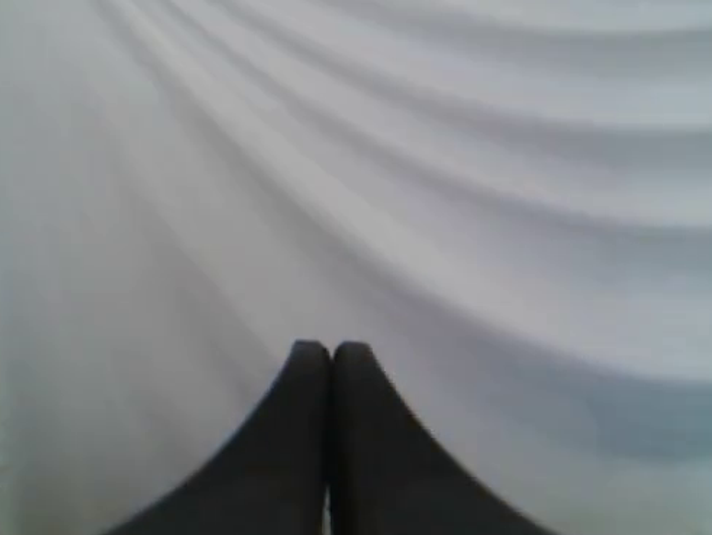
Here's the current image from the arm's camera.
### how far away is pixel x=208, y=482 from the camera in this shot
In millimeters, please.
77 mm

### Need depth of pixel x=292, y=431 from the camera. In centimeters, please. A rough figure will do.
9 cm

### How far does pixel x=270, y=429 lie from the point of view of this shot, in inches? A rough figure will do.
4 in

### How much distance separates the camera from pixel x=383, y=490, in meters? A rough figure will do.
0.07 m

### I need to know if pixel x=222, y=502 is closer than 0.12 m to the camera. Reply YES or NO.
YES

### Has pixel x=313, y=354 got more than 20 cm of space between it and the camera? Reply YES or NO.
NO

